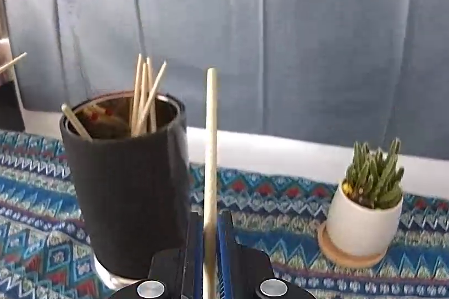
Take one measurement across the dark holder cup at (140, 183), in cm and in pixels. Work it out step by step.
Real size ≈ 9.7 cm
Edge pixels: (76, 193), (189, 177)
Apparent size = √((189 − 76)² + (193 − 177)²) = 114 px
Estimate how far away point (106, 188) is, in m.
0.252
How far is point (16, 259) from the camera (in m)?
0.330
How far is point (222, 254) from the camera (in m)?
0.097
